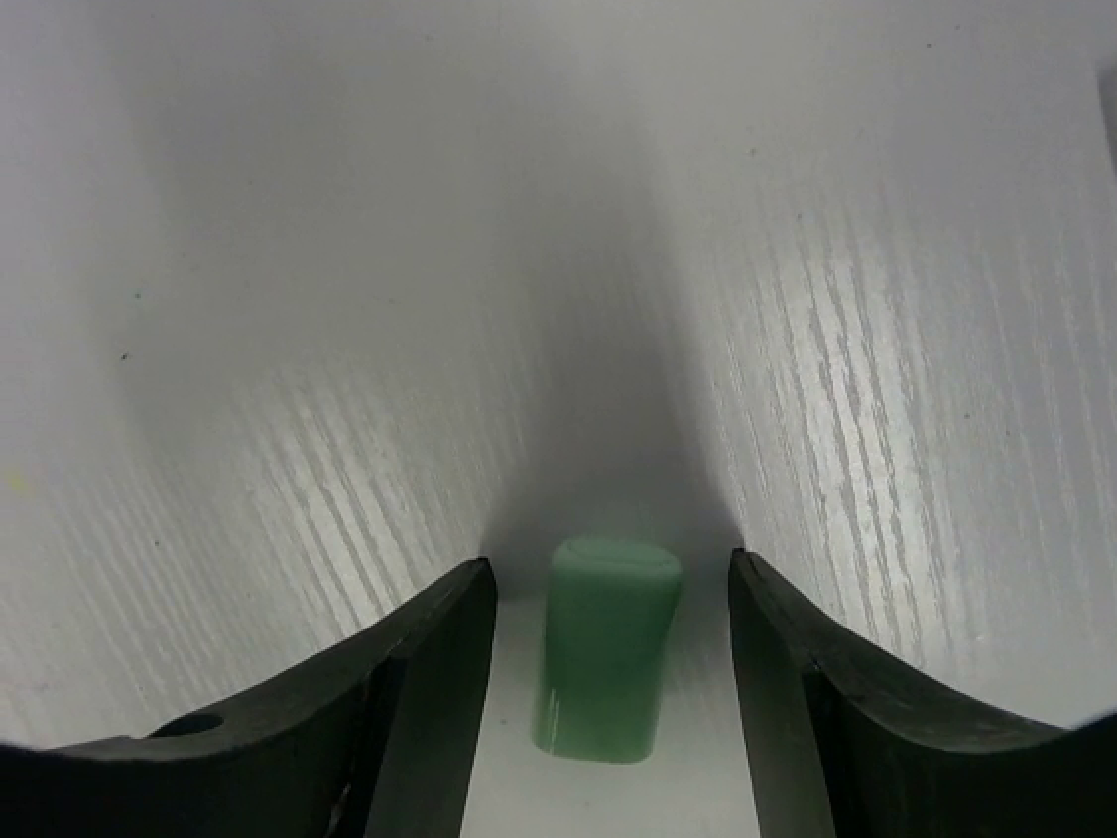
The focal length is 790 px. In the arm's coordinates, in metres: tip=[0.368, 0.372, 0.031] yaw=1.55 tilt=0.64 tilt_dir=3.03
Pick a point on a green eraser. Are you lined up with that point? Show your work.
Green eraser: at (616, 590)
Spot straight below the gripper: (611, 570)
Gap right in the image: about 0.001 m
Gap up in the image: about 0.002 m
Image right, in the arm's axes = (cos(yaw), sin(yaw)) = (cos(1.55), sin(1.55)) = (0.021, 1.000)
Image up, in the arm's axes = (-sin(yaw), cos(yaw)) = (-1.000, 0.021)
Move = gap right * image right + gap up * image up = 0.001 * (0.021, 1.000) + 0.002 * (-1.000, 0.021) = (-0.002, 0.001) m
Target = tip + move = (0.368, 0.372) + (-0.002, 0.001) = (0.366, 0.373) m
Length of the move = sqrt((-0.002)^2 + 0.001^2) = 0.002 m
Lined up (within 0.02 m)? 0.002 < 0.02, so yes
